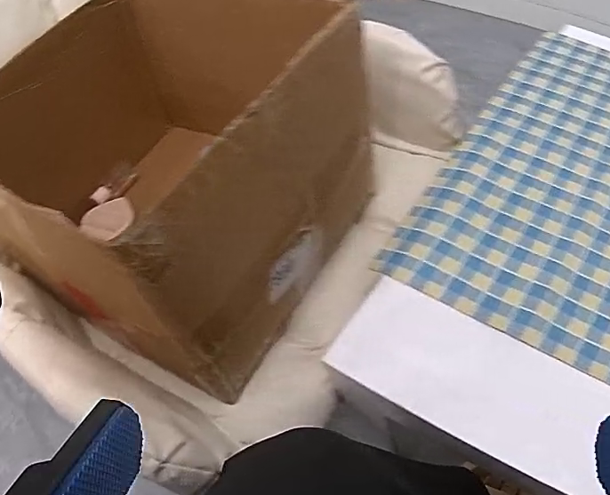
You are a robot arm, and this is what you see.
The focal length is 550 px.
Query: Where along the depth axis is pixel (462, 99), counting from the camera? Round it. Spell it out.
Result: Forty-eight inches
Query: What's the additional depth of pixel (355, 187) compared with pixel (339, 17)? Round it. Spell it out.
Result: Five inches
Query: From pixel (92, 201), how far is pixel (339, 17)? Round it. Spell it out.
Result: Fourteen inches
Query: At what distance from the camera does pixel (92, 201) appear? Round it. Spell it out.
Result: Twenty-four inches
